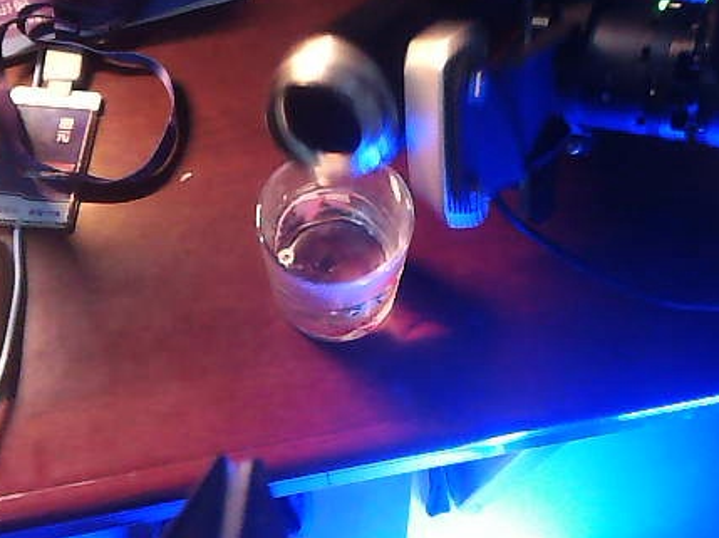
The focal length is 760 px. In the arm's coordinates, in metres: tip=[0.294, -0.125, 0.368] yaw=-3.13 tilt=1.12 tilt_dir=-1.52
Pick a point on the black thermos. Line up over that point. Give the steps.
Black thermos: pixel (339, 98)
Going straight down, the gripper lands: below the picture
Offset right in the picture ≈ 0.008 m
Offset up in the picture ≈ 0.169 m
Picture right, in the arm's axes = (cos(yaw), sin(yaw)) = (cos(-3.13), sin(-3.13)) = (-1.000, -0.012)
Picture up, in the arm's axes = (-sin(yaw), cos(yaw)) = (0.012, -1.000)
Move = offset right × picture right + offset up × picture up = 0.008 × (-1.000, -0.012) + 0.169 × (0.012, -1.000) = (-0.006, -0.169) m
Goal = tip + move = (0.294, -0.125) + (-0.006, -0.169) = (0.288, -0.294) m
Length of the move = √((-0.006)² + (-0.169)²) = 0.169 m
Already lined up (within 0.02 m)? 0.169 ≥ 0.02, so no
